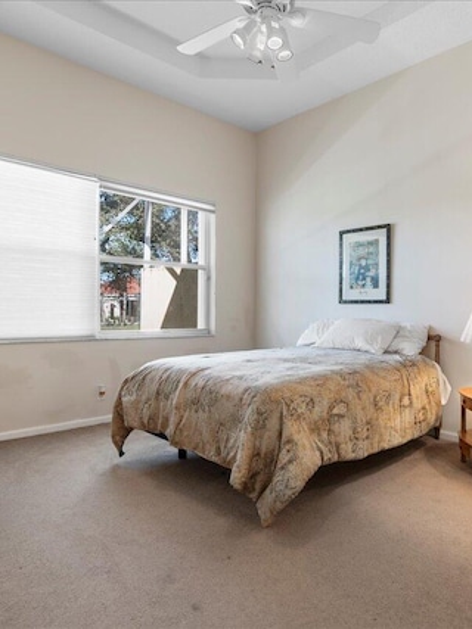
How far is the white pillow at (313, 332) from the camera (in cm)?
403.1
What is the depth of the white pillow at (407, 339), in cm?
339.1
